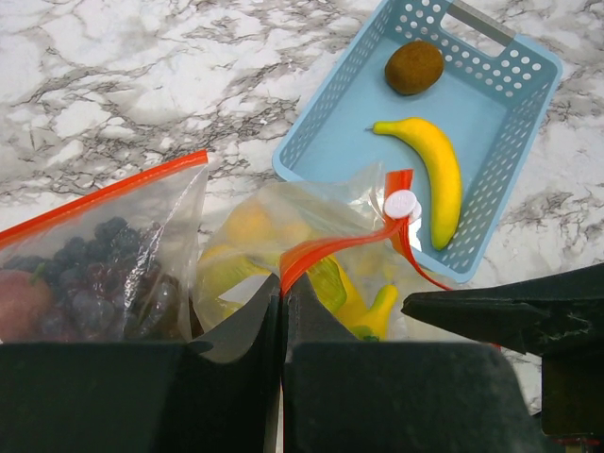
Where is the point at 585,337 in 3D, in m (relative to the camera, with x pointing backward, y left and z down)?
(-0.158, -0.121, 0.046)

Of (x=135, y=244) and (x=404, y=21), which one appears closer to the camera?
(x=135, y=244)

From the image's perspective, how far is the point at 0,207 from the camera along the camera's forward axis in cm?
36.7

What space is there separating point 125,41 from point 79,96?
0.089 metres

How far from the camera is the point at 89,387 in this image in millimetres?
31

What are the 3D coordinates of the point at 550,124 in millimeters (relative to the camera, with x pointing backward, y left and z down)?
(-486, -326, -143)

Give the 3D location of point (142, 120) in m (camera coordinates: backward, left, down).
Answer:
(-0.412, 0.182, -0.125)

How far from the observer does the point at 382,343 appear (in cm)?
3.4

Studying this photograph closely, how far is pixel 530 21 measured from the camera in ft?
1.743

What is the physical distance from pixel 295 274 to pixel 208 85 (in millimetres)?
374

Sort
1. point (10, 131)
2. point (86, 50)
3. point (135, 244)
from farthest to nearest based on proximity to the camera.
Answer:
1. point (86, 50)
2. point (10, 131)
3. point (135, 244)

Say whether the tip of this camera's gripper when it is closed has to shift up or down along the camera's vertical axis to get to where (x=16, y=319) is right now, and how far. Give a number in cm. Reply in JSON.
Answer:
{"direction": "down", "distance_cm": 4.5}

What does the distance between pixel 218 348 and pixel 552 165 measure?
0.528 meters

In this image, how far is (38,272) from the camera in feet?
0.933

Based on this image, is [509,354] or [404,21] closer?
[509,354]

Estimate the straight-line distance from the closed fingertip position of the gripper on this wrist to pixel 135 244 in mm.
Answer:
181

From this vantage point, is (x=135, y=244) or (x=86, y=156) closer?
(x=135, y=244)

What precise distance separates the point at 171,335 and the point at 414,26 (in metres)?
0.438

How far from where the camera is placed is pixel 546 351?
176 mm

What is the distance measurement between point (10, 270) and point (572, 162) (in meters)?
0.615

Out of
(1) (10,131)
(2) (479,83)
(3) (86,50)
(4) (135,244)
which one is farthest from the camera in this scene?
(2) (479,83)

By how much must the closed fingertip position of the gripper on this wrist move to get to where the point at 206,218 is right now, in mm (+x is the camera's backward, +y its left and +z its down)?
(-243, 98, -32)

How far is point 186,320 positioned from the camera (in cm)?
29.6

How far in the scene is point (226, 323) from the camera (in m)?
0.090

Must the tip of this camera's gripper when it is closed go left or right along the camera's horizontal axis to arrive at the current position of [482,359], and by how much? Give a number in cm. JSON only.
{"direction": "right", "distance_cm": 2.3}

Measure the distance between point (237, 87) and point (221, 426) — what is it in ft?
1.456

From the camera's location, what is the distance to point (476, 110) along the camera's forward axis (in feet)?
1.546
